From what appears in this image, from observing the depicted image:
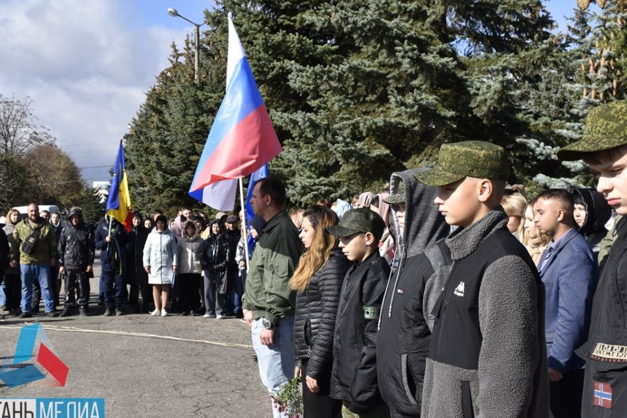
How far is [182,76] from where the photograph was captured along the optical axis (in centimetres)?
3599

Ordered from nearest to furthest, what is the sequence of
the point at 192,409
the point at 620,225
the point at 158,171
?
the point at 620,225 → the point at 192,409 → the point at 158,171

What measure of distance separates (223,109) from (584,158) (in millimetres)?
6776

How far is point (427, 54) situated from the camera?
16710mm

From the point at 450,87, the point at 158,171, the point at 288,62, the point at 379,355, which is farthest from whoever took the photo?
the point at 158,171

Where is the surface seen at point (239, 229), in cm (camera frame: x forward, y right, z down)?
(1535, -149, 42)

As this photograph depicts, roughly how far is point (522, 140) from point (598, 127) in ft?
47.8

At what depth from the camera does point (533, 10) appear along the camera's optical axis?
16.8 metres

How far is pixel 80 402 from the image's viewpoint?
7.81 metres

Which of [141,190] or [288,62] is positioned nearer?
[288,62]

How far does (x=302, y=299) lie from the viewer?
17.7ft

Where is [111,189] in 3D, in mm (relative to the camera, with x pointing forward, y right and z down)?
(14084, -3759, -359)

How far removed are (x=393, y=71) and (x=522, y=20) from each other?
306cm

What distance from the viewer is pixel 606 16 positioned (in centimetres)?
1873

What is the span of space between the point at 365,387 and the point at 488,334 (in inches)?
76.1

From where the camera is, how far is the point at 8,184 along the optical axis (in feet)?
145

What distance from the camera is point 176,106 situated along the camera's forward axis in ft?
97.6

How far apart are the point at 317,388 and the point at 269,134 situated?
4116 millimetres

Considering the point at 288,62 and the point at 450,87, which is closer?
the point at 450,87

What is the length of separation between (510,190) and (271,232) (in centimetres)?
236

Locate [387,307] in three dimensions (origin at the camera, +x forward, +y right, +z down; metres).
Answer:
(3.90, 0.38, 0.50)

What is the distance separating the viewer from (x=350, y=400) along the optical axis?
457cm

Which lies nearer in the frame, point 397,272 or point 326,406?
point 397,272
